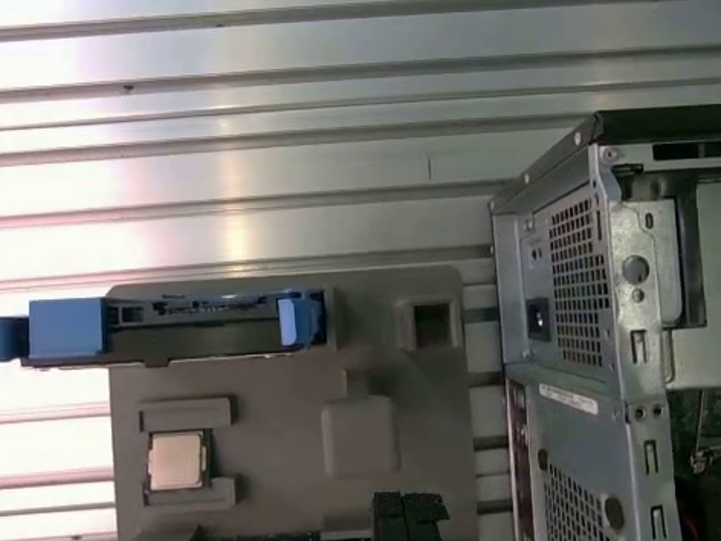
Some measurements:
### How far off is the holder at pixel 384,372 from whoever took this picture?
0.369 meters.

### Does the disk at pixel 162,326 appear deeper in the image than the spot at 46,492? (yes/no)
No.

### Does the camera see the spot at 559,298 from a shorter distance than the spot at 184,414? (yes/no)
Yes.

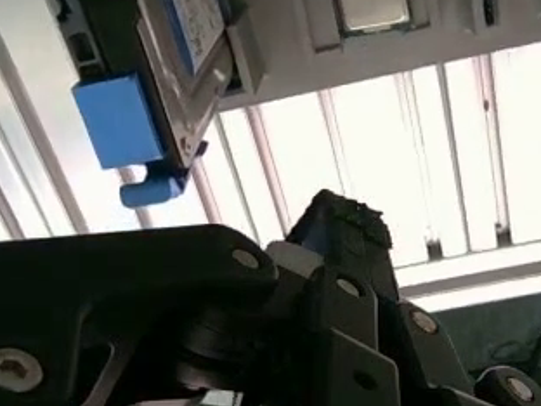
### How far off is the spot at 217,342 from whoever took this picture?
0.107 meters.

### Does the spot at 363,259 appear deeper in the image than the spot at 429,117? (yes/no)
No.

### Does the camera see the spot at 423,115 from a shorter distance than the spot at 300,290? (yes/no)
No.

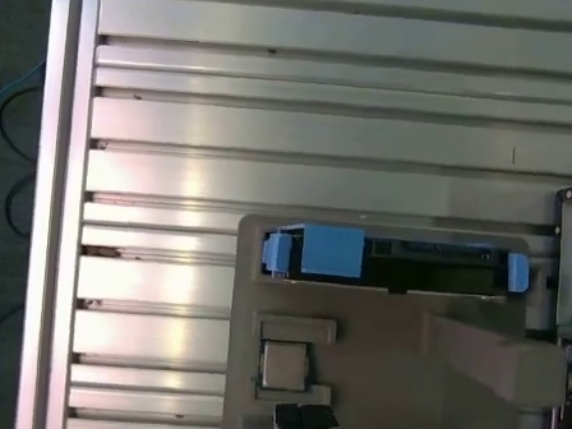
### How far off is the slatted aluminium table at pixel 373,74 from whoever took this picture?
0.396 meters.

